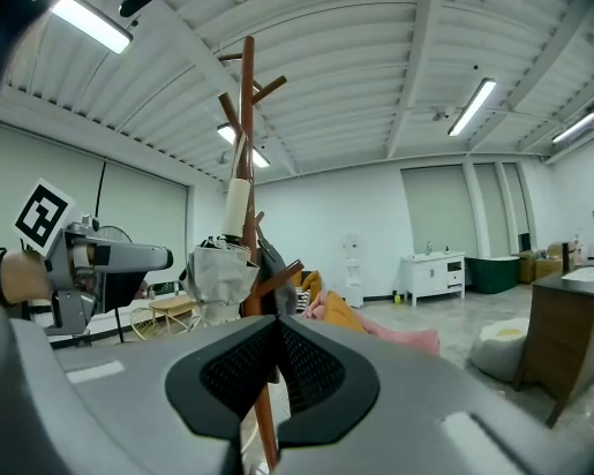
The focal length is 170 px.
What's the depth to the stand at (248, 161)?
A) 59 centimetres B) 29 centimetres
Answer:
B) 29 centimetres
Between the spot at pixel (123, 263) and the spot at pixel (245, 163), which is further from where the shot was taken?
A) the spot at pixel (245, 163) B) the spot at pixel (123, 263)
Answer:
A) the spot at pixel (245, 163)
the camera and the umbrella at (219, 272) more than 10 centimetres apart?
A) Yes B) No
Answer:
A) Yes
